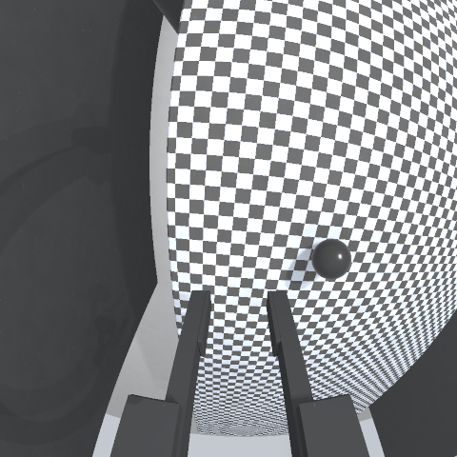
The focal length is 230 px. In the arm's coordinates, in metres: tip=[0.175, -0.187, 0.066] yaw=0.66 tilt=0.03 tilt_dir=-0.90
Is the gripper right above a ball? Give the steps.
Ball: pixel (331, 259)
Spot straight below the gripper: (239, 223)
Offset right in the image ≈ 0.082 m
Offset up in the image ≈ -0.020 m
Image right, in the arm's axes = (cos(yaw), sin(yaw)) = (cos(0.66), sin(0.66)) = (0.790, 0.613)
Image up, in the arm's axes = (-sin(yaw), cos(yaw)) = (-0.613, 0.790)
Move = offset right × image right + offset up × image up = 0.082 × (0.790, 0.613) + (-0.020) × (-0.613, 0.790) = (0.077, 0.034) m
New position = tip + move = (0.175, -0.187) + (0.077, 0.034) = (0.252, -0.153) m
Length of the move = √(0.077² + 0.034²) = 0.084 m
Lined up (within 0.02 m)? 0.084 ≥ 0.02, so no
